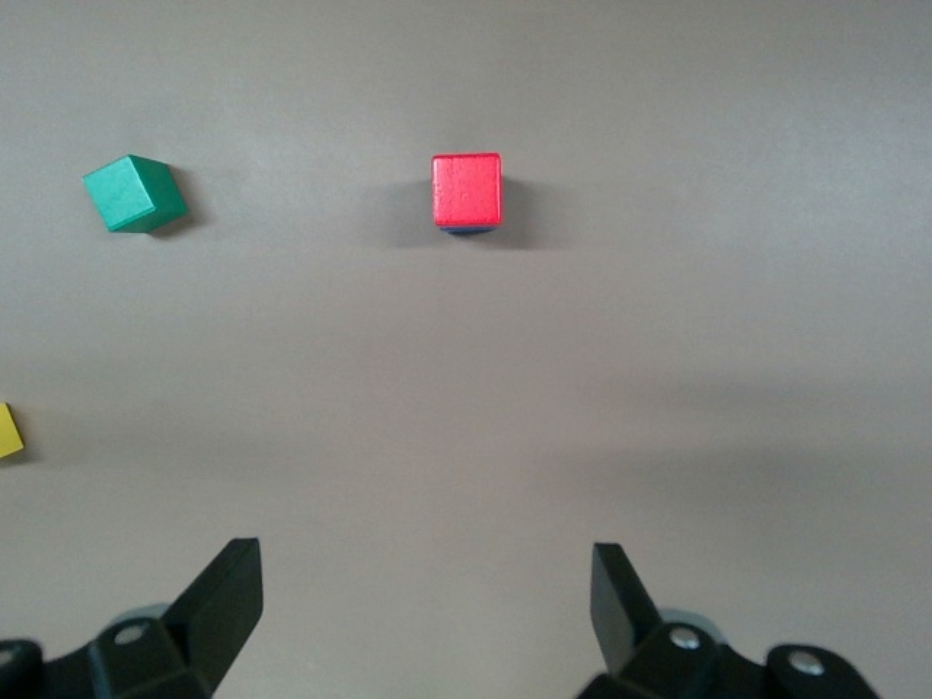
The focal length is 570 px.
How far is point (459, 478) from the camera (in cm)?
54.9
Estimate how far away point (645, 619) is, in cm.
11.5
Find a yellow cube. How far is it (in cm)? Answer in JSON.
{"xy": [10, 443], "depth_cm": 55.8}
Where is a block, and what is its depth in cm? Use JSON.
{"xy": [134, 192], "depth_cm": 46.7}
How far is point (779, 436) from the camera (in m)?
0.523
